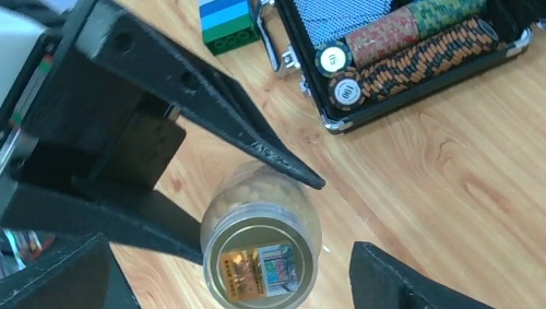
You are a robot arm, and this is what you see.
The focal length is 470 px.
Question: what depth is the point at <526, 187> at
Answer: About 44.1 centimeters.

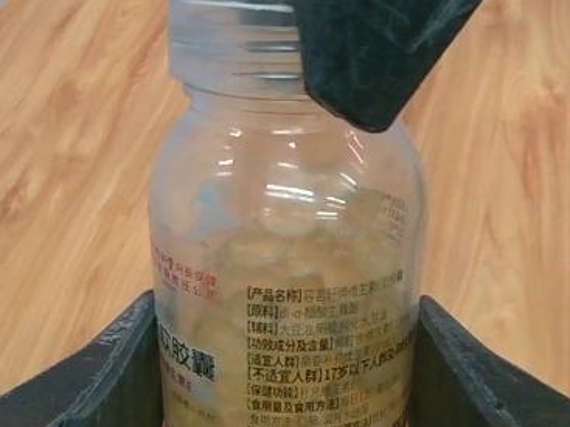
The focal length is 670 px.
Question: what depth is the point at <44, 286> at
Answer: About 48.9 centimeters.

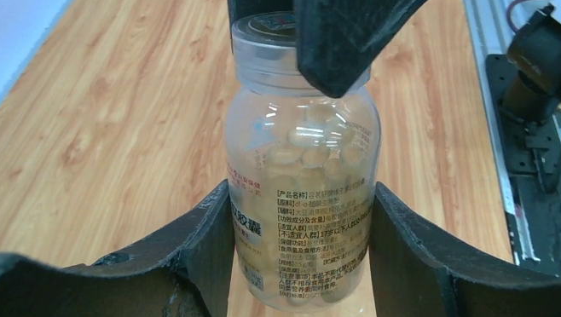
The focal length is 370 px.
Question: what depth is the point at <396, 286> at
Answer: About 9.9 centimeters.

